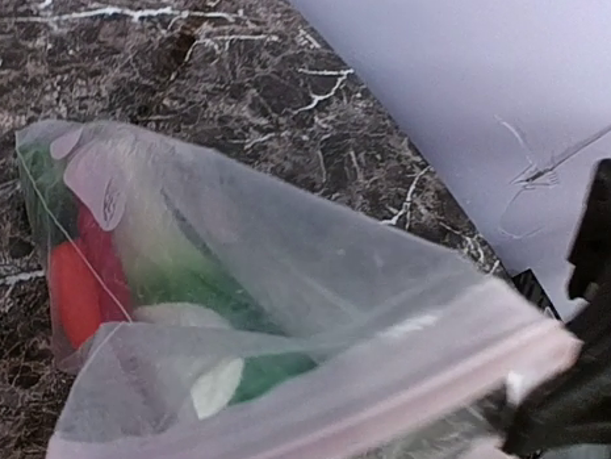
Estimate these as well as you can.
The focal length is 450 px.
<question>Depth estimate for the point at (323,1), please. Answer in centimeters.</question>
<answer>67.5 cm</answer>
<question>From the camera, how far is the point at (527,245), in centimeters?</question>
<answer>65.0 cm</answer>
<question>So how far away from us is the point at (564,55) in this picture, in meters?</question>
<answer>0.506 m</answer>
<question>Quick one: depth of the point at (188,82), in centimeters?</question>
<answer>41.5 cm</answer>
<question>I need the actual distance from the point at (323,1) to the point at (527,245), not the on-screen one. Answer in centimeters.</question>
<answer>50.6 cm</answer>
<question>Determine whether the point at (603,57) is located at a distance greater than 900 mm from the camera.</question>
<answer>nope</answer>
